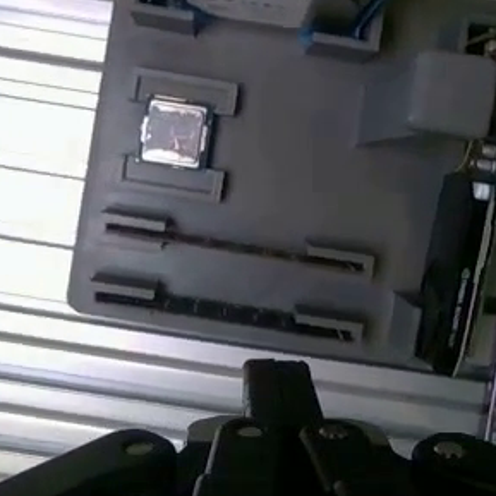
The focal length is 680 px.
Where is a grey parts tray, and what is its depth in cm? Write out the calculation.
Pixel: (280, 246)
Edge pixels: (249, 346), (300, 41)
Apparent size = √((300 − 249)² + (346 − 41)²) = 309 px
Actual size ≈ 16.9 cm
Depth = focal length × actual size ÷ apparent size = 680 × 16.9 ÷ 309 = 37.2 cm
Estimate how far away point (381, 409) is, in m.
0.379
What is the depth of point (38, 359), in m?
0.377
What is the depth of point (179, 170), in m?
0.360
